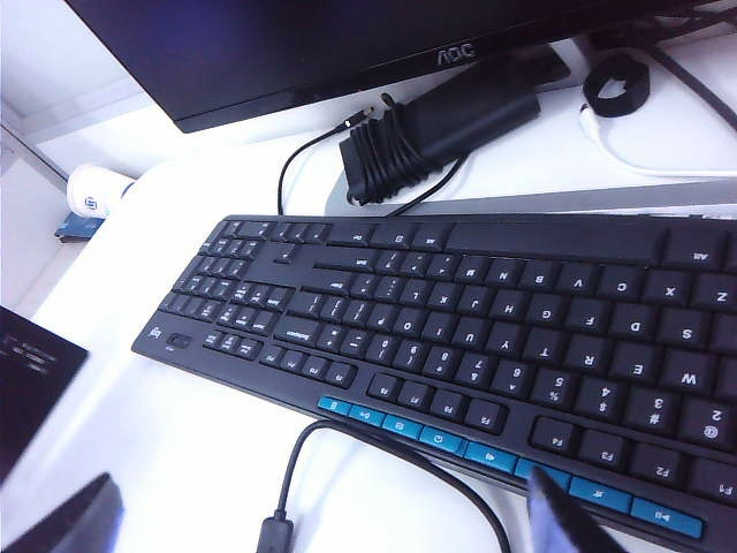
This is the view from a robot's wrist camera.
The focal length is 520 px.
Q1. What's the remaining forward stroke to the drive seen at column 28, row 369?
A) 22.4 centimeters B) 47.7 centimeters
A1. A

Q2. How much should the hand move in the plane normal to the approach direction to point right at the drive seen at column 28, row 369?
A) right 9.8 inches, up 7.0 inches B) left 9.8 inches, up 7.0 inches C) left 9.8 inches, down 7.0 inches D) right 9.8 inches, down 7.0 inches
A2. C

